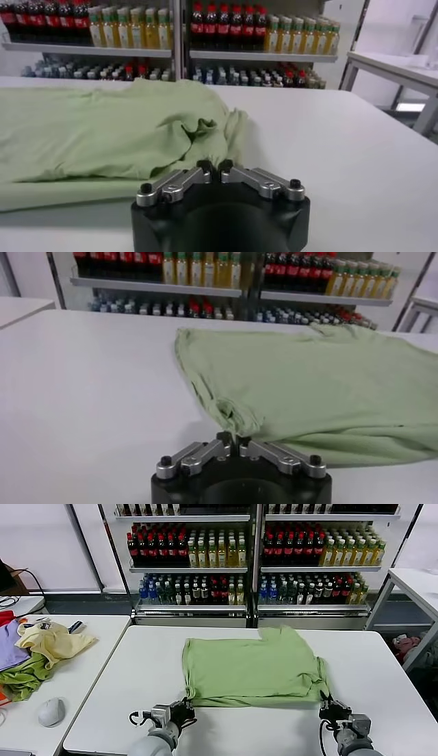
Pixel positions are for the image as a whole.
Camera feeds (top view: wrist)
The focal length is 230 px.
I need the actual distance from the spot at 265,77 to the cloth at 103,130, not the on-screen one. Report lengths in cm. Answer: around 120.9 cm
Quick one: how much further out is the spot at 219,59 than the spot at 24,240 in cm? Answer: around 134.2 cm
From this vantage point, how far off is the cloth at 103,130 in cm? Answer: around 33.7 cm
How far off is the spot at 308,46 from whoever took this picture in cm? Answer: around 132.9 cm
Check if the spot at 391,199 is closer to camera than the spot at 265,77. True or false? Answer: true
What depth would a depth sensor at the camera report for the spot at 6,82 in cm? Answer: around 50.6 cm
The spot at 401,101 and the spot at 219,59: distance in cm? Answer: around 188.8 cm
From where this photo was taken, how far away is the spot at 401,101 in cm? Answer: around 218.2 cm
